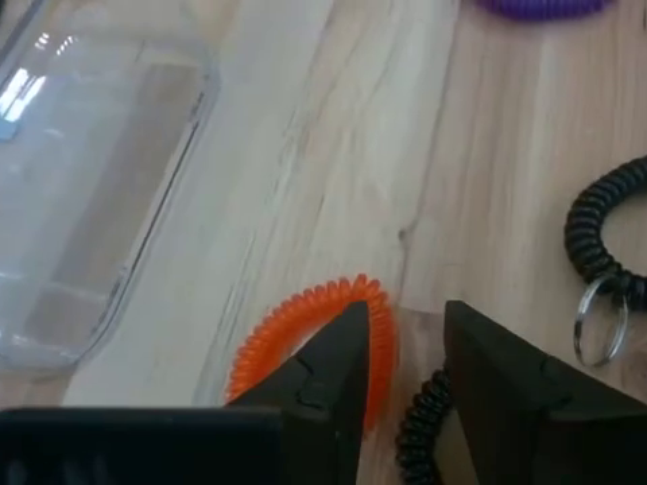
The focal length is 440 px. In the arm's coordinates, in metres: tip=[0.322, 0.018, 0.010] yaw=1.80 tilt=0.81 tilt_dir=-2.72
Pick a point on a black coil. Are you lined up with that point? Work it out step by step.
Black coil: at (423, 410)
Going straight down, the gripper lands at: (418, 341)
Gap right in the image ≈ 0.002 m
Gap up in the image ≈ -0.019 m
Image right, in the arm's axes = (cos(yaw), sin(yaw)) = (cos(1.80), sin(1.80)) = (-0.227, 0.974)
Image up, in the arm's axes = (-sin(yaw), cos(yaw)) = (-0.974, -0.227)
Move = gap right × image right + gap up × image up = 0.002 × (-0.227, 0.974) + (-0.019) × (-0.974, -0.227) = (0.018, 0.006) m
New position = tip + move = (0.322, 0.018) + (0.018, 0.006) = (0.340, 0.024) m
Distance to move = √(0.018² + 0.006²) = 0.019 m
Lined up (within 0.02 m)? 0.019 < 0.02, so yes
